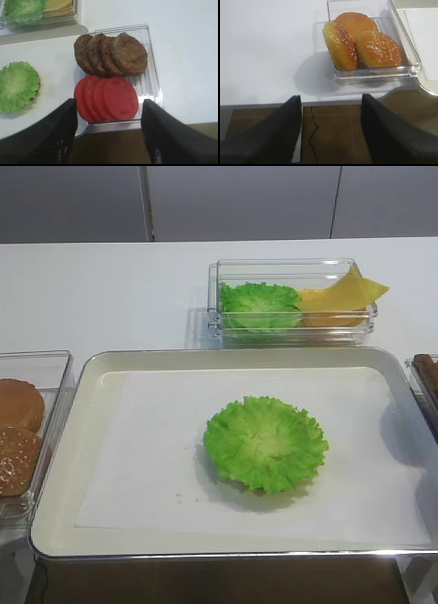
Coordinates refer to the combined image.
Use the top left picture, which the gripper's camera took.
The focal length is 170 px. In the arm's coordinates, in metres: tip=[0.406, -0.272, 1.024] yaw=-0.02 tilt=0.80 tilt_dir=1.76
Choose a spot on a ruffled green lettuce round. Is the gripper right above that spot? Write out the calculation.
Ruffled green lettuce round: pixel (17, 86)
Going straight down, the gripper lands at: (131, 133)
Error right in the image ~ -0.232 m
Error up in the image ~ 0.093 m
Image right, in the arm's axes = (cos(yaw), sin(yaw)) = (cos(-0.02), sin(-0.02)) = (1.000, -0.020)
Image up, in the arm's axes = (-sin(yaw), cos(yaw)) = (0.020, 1.000)
Move = error right * image right + error up * image up = -0.232 * (1.000, -0.020) + 0.093 * (0.020, 1.000) = (-0.230, 0.098) m
New position = tip + move = (0.406, -0.272) + (-0.230, 0.098) = (0.176, -0.174) m
Length of the move = sqrt((-0.230)**2 + 0.098**2) = 0.250 m
Lined up (within 0.02 m)? 0.250 >= 0.02, so no
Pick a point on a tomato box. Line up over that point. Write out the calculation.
Tomato box: pixel (153, 82)
Going straight down, the gripper lands at: (131, 133)
Error right in the image ~ 0.050 m
Error up in the image ~ 0.100 m
Image right, in the arm's axes = (cos(yaw), sin(yaw)) = (cos(-0.02), sin(-0.02)) = (1.000, -0.020)
Image up, in the arm's axes = (-sin(yaw), cos(yaw)) = (0.020, 1.000)
Move = error right * image right + error up * image up = 0.050 * (1.000, -0.020) + 0.100 * (0.020, 1.000) = (0.052, 0.099) m
New position = tip + move = (0.406, -0.272) + (0.052, 0.099) = (0.458, -0.173) m
Length of the move = sqrt(0.052**2 + 0.099**2) = 0.112 m
Lined up before moving (within 0.02 m)? 0.112 >= 0.02, so no
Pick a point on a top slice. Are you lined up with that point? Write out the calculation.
Top slice: pixel (121, 97)
Going straight down, the gripper lands at: (131, 133)
Error right in the image ~ -0.012 m
Error up in the image ~ 0.059 m
Image right, in the arm's axes = (cos(yaw), sin(yaw)) = (cos(-0.02), sin(-0.02)) = (1.000, -0.020)
Image up, in the arm's axes = (-sin(yaw), cos(yaw)) = (0.020, 1.000)
Move = error right * image right + error up * image up = -0.012 * (1.000, -0.020) + 0.059 * (0.020, 1.000) = (-0.011, 0.059) m
New position = tip + move = (0.406, -0.272) + (-0.011, 0.059) = (0.395, -0.213) m
Length of the move = sqrt((-0.011)**2 + 0.059**2) = 0.060 m
Lined up (within 0.02 m)? 0.060 >= 0.02, so no
